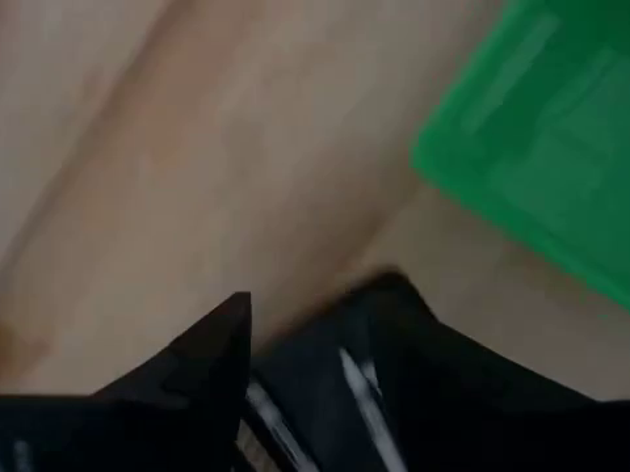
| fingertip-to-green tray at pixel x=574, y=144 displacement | Right 0.11 m, then up 0.03 m, then forward 0.08 m |
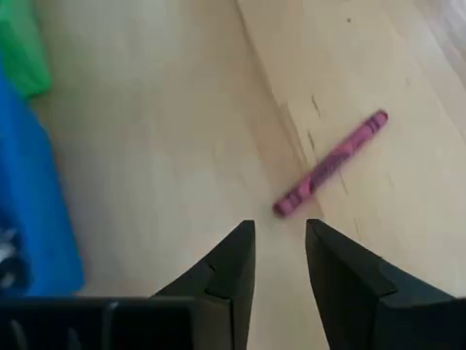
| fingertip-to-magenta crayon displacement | Right 0.03 m, then up 0.00 m, then forward 0.06 m |
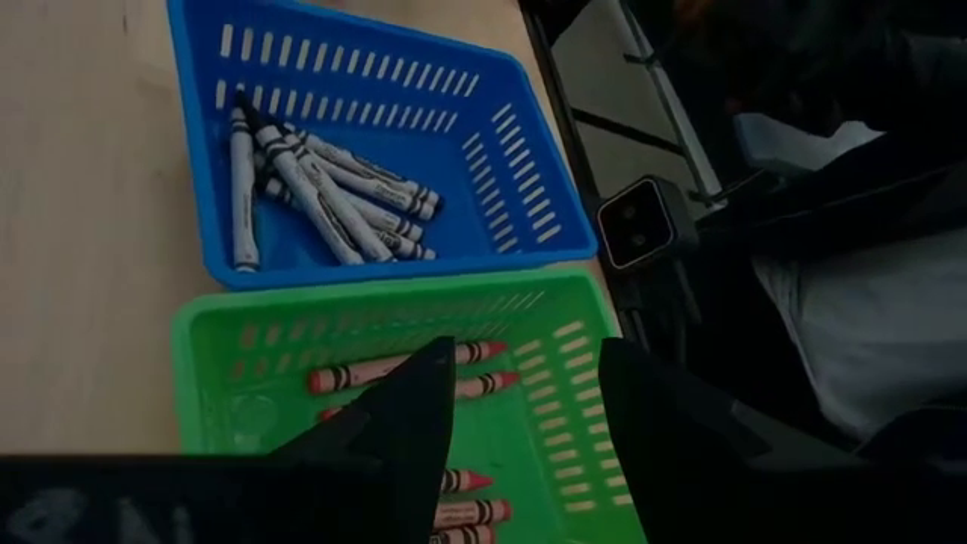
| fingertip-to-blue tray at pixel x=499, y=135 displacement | Left 0.00 m, then up 0.04 m, then forward 0.16 m |
